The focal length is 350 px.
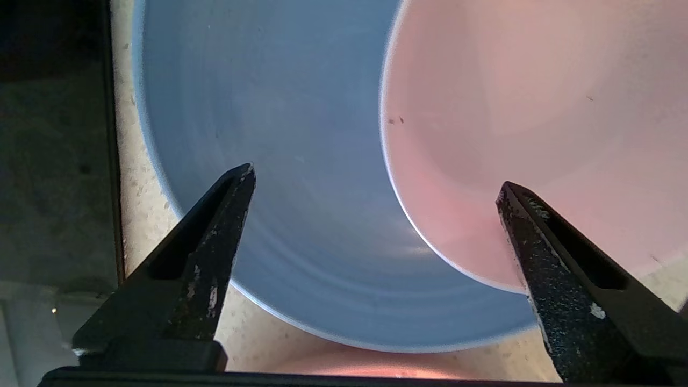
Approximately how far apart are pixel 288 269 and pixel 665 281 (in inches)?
7.94

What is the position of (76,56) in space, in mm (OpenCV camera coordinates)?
(-104, -55, 132)

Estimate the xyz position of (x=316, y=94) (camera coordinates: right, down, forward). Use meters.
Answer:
(-0.011, -0.041, 0.136)

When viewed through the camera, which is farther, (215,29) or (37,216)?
(37,216)

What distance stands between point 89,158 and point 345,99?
0.112 meters

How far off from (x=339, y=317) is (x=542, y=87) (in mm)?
127

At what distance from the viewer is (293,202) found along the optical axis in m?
0.147

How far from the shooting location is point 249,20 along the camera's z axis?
121mm

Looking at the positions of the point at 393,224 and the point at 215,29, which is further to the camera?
the point at 393,224

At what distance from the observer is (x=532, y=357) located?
0.643 ft

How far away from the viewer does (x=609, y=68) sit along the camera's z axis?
5.30 inches

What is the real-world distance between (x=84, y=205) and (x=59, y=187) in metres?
0.013

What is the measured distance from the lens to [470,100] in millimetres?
139

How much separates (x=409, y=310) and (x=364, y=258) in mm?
31

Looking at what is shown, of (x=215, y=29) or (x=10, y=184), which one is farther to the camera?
(x=10, y=184)

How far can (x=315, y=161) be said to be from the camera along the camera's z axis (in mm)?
145

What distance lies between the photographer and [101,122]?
14.1cm

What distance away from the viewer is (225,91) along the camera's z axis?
12.8 cm

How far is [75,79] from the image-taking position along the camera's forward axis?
0.441 feet

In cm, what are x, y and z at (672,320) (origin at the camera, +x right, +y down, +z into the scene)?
(6.0, 2.2, 6.2)

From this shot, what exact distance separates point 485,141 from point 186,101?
118 millimetres
